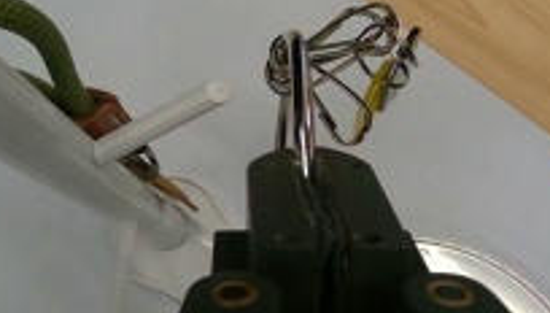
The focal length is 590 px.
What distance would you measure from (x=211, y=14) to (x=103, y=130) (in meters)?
0.18

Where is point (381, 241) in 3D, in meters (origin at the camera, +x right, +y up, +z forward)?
(0.015, -0.012, 0.084)

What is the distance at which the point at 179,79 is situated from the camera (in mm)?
330

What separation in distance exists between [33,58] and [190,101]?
0.23 m

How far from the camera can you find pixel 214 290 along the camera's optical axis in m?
0.07

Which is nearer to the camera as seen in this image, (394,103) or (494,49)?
(394,103)

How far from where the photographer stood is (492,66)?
338 millimetres

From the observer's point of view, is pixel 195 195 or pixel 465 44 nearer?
pixel 195 195

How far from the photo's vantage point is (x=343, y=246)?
0.08m

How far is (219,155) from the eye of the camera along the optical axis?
316 mm

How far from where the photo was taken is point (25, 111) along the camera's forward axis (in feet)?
0.44

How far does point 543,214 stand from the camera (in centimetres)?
29.3

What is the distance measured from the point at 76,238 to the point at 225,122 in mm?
101

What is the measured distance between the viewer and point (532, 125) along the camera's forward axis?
0.31m

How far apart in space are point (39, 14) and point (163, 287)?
0.18m

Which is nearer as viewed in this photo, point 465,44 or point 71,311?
point 71,311

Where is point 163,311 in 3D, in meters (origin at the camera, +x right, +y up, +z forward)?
(-0.057, -0.079, 0.294)

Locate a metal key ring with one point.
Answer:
(297, 90)
